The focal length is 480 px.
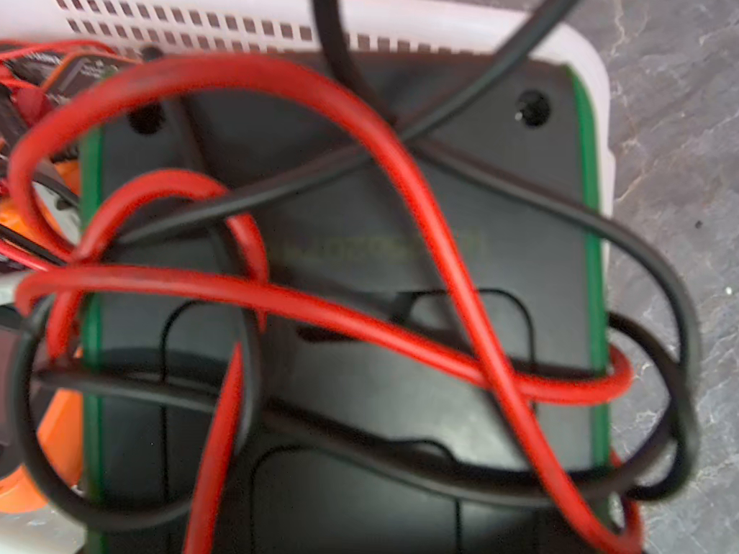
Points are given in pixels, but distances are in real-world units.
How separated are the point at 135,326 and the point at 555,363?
66 mm

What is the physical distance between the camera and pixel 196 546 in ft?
0.221

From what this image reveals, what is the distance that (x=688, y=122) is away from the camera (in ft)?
1.059

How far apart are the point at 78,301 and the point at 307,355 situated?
35mm

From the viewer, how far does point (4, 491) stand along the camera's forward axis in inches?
5.65

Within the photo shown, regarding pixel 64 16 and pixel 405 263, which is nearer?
pixel 405 263

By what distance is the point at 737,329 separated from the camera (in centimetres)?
28.7

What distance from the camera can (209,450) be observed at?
0.224ft

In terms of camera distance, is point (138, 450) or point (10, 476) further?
point (10, 476)

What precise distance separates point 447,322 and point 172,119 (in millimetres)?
52

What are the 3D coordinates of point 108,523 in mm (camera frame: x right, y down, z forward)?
(-39, 34, 71)

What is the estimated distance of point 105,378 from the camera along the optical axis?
0.236ft

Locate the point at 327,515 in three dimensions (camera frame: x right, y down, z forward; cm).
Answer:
(-0.7, 3.5, 7.6)

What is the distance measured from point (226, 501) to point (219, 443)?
0.012 m

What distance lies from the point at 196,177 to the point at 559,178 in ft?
0.185

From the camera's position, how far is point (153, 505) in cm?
7.4

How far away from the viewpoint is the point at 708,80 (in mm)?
330

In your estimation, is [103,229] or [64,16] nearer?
[103,229]

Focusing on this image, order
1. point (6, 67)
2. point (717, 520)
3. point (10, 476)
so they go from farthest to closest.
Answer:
point (717, 520) → point (6, 67) → point (10, 476)

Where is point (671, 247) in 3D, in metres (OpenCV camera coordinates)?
(0.184, -0.017, 0.301)

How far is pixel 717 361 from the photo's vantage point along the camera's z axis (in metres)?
0.282

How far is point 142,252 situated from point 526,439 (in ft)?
0.207

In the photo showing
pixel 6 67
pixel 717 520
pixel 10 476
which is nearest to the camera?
pixel 10 476
